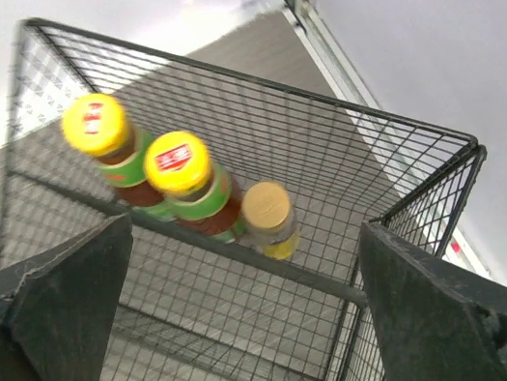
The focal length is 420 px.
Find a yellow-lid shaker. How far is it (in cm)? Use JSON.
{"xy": [97, 129], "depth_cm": 22.2}
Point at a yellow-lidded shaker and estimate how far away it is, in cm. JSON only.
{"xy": [267, 209], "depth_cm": 24.5}
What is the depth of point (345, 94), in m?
0.504
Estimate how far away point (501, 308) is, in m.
0.070
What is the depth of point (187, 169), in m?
0.214
